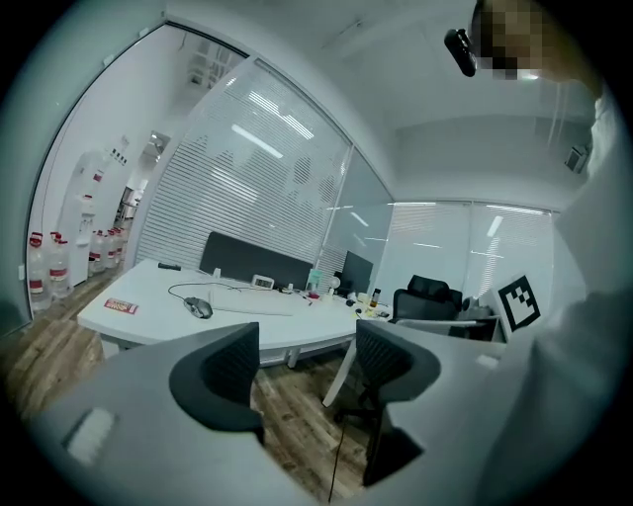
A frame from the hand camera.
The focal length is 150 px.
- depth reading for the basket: Not in this picture
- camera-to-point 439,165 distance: 5.8 ft
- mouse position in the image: 198,307
